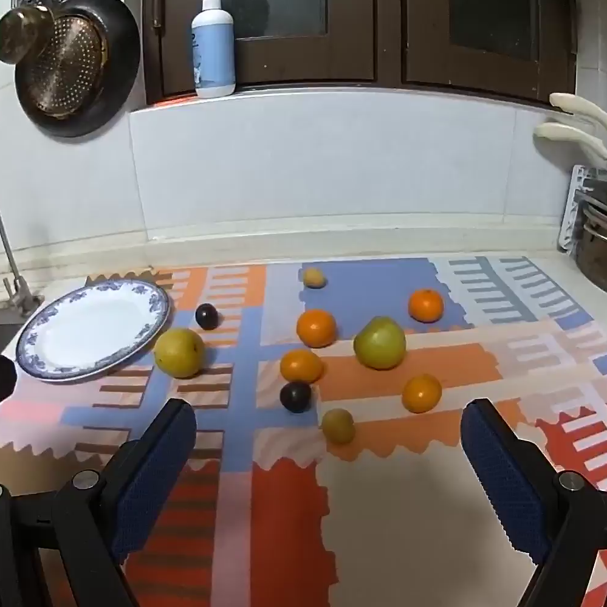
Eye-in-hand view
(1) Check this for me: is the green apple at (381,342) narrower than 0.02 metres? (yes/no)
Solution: no
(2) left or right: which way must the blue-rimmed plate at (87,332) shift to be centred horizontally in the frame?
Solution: right
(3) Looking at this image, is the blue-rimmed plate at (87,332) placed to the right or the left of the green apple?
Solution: left
